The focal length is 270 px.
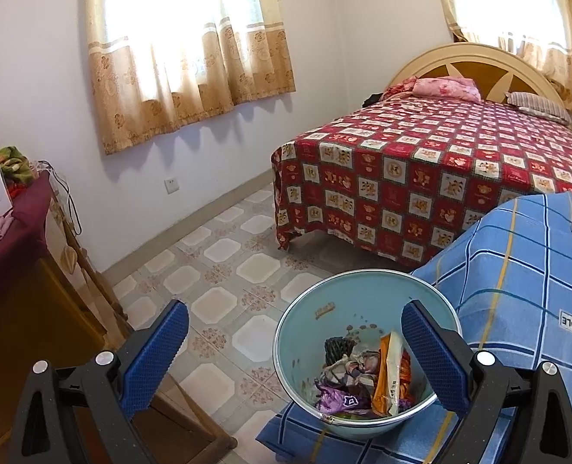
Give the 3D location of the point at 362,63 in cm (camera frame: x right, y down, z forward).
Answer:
(81.1, -182.5, 238.2)

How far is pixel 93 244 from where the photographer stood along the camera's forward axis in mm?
1231

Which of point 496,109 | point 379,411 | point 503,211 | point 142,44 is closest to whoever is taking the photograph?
point 379,411

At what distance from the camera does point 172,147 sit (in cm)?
147.5

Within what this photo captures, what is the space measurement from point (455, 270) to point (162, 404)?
588 millimetres

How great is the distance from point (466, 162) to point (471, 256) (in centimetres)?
43.5

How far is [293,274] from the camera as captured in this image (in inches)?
49.27

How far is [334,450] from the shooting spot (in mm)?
332

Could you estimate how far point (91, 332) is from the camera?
283mm

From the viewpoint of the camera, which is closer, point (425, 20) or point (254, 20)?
point (254, 20)

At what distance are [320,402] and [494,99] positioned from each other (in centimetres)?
269.7

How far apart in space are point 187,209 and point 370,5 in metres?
2.68

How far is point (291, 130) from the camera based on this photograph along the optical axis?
223.6 cm

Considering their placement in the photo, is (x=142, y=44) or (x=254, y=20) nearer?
(x=142, y=44)

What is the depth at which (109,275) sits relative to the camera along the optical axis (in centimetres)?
134.2

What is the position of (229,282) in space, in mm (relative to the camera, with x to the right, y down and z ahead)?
(-278, 247, 1278)

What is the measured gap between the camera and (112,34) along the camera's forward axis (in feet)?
2.88
